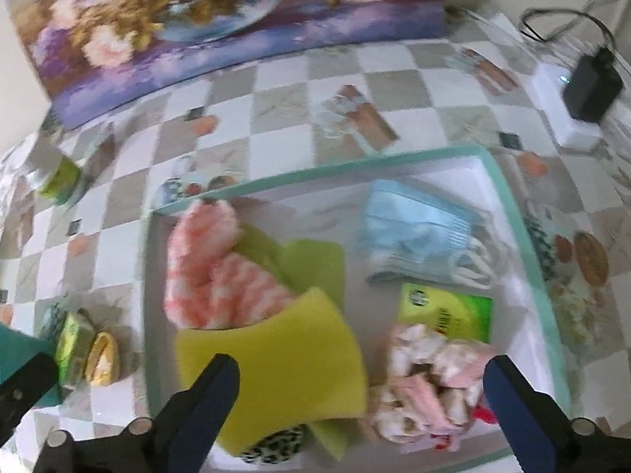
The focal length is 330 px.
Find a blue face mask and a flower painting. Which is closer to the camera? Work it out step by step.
Blue face mask: pixel (413, 232), depth ~ 23.8 cm
Flower painting: pixel (176, 10), depth ~ 27.5 cm
Comparison: 23.8 < 27.5
Closer: blue face mask
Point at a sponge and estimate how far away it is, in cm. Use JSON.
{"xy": [299, 360], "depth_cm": 17.0}
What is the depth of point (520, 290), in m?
0.238
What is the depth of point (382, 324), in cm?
23.7
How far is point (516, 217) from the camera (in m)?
0.236
